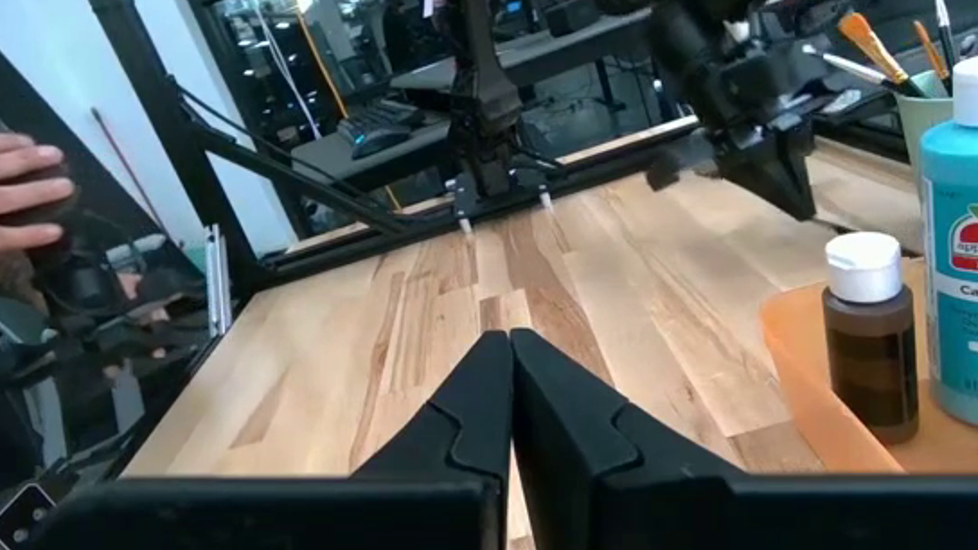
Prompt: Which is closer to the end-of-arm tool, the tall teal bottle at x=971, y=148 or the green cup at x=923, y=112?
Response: tall teal bottle

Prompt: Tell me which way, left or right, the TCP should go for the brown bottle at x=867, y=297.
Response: right

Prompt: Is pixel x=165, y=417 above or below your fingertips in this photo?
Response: below

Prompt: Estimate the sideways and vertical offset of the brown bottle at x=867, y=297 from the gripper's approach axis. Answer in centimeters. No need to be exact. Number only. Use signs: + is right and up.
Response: (16, -5)

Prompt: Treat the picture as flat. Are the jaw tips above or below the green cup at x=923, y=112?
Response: below

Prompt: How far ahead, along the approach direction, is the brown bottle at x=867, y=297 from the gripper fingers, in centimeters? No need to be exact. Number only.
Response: 13

